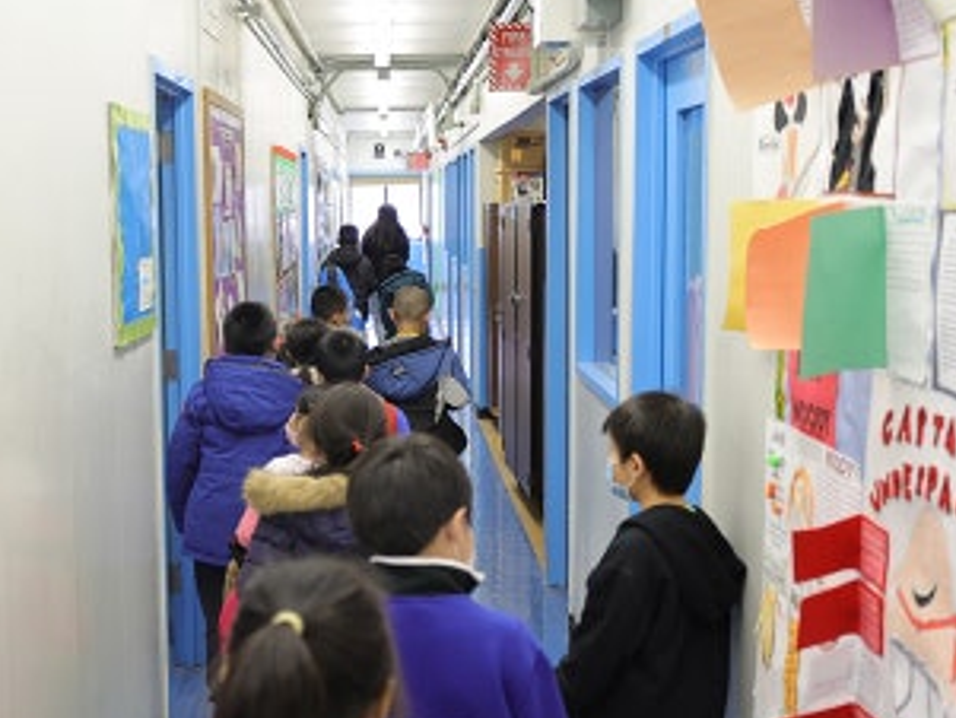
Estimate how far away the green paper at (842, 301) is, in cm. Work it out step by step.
Edge pixels: (842, 209), (842, 371)
Actual size ≈ 21.7 cm
Size in pixels = 371 - 209 = 162 px
Focal length ≈ 1340 px
Depth = focal length · actual size / size in pixels = 1340 · 21.7 / 162 = 179.5 cm
